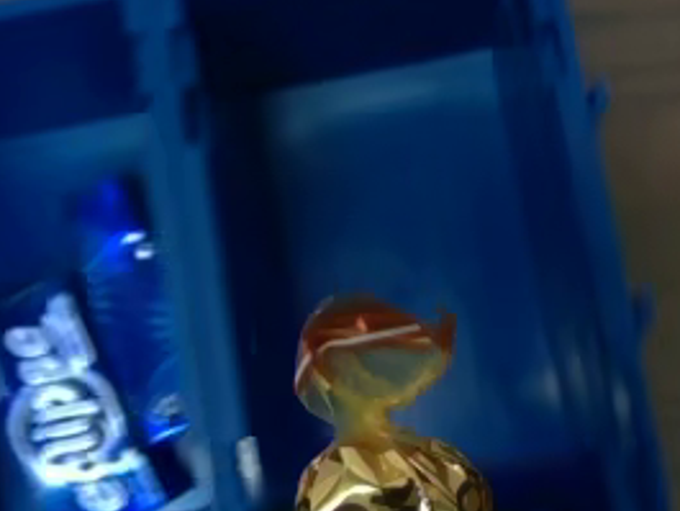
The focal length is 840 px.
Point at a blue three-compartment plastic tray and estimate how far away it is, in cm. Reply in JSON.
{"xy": [332, 96], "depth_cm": 28.4}
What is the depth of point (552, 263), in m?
0.25
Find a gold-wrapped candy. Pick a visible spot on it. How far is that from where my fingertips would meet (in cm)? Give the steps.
Where the fingertips would meet: at (413, 508), depth ≈ 9.9 cm
Gold-wrapped candy: at (396, 494), depth ≈ 9.1 cm
Forward = object depth - fingertip depth = 9.1 - 9.9 = -0.8 cm
Right of the fingertips ≈ -0.2 cm
Down from the fingertips ≈ -0.4 cm
Total distance = √(forward² + right² + down²) = √((-0.8)² + (-0.2)² + (-0.4)²) = 0.9 cm
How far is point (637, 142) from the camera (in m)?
0.29
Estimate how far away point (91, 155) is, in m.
0.28
